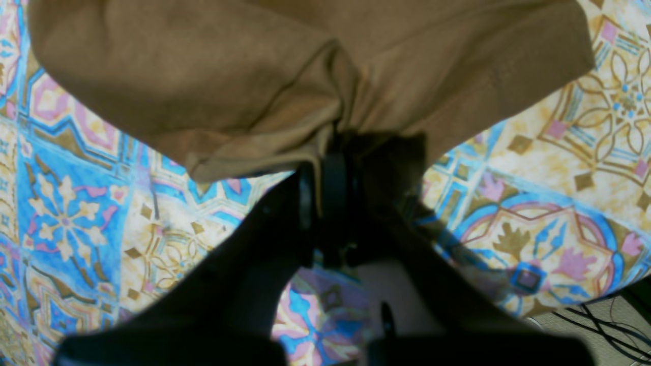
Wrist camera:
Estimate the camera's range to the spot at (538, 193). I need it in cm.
~12.9 centimeters
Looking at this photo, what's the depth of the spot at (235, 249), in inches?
~2.8 inches
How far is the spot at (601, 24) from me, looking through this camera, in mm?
~110 millimeters
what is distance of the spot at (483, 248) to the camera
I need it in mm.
~140 millimeters
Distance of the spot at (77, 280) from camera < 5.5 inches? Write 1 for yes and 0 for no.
0
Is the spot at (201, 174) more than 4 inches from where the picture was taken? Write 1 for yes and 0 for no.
1
